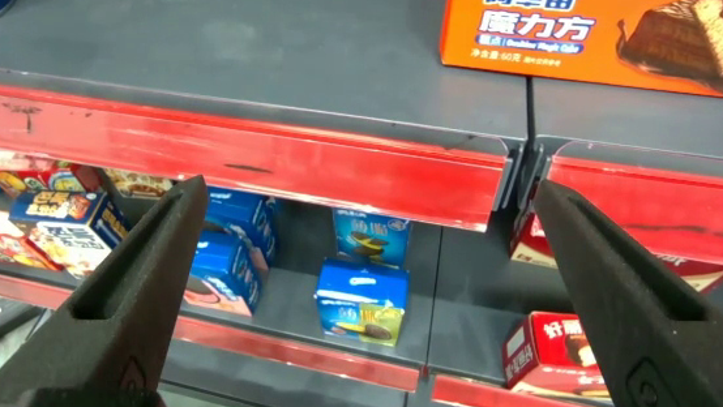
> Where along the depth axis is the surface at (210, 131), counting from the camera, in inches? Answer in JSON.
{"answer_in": 8.6}
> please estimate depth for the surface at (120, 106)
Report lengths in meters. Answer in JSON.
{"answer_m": 0.224}
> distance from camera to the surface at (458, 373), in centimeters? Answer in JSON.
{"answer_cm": 55.0}
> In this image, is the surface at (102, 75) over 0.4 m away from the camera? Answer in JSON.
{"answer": false}
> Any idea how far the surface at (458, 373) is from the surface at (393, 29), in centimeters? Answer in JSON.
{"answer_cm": 45.0}
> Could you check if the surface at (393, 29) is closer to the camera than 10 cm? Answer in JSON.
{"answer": false}
